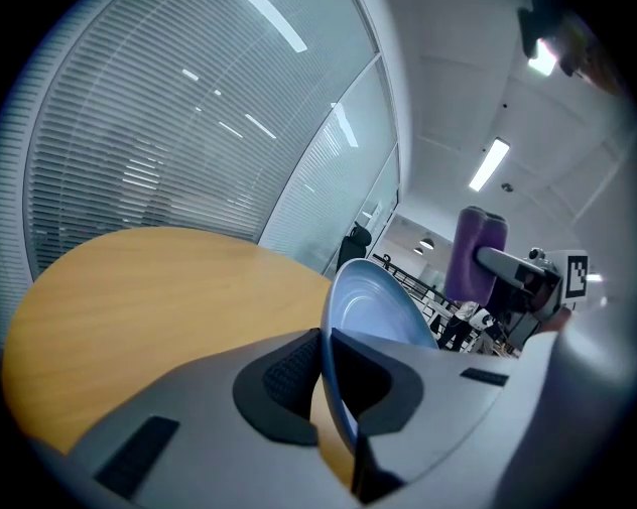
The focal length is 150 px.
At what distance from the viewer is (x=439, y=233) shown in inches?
114.59

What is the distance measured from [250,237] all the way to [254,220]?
101 mm

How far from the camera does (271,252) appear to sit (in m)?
0.76

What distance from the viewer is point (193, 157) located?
0.40 m

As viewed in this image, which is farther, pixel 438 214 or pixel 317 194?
pixel 438 214

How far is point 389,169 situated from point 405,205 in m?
1.89

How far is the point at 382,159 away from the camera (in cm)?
147.9

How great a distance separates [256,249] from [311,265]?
87.6 centimetres

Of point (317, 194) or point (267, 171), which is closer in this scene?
point (267, 171)

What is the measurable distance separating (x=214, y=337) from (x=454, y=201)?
442.9 cm

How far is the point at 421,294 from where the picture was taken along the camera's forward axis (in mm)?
3126

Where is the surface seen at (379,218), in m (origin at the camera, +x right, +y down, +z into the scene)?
(1.072, -0.641, 2.538)

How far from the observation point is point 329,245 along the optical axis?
5.176 ft

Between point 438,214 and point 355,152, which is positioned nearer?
point 355,152

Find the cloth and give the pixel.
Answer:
[477,250]

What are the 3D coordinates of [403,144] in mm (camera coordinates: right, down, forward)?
(1156, -1500, 1651)

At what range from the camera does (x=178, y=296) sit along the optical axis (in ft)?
0.75

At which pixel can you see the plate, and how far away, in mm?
(383, 309), 177 mm

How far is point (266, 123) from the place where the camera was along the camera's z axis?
0.52 m
